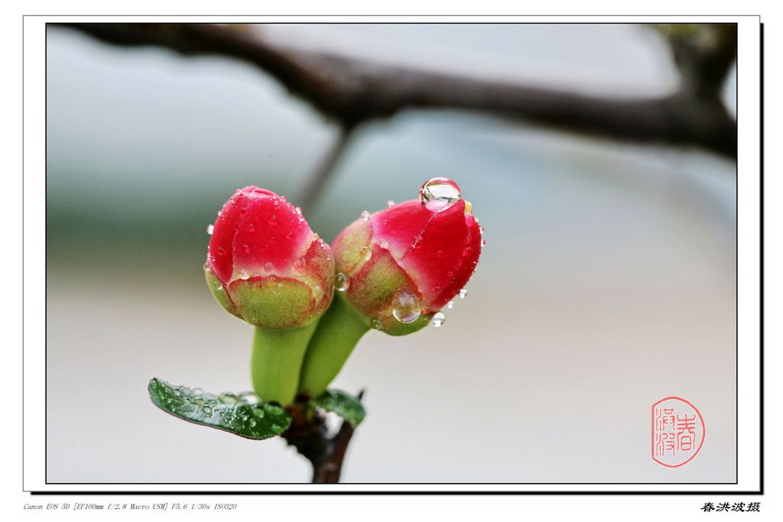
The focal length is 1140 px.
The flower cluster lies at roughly 12 cm from the camera.
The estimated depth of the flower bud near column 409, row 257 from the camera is 11 cm.
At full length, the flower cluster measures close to 3 cm.
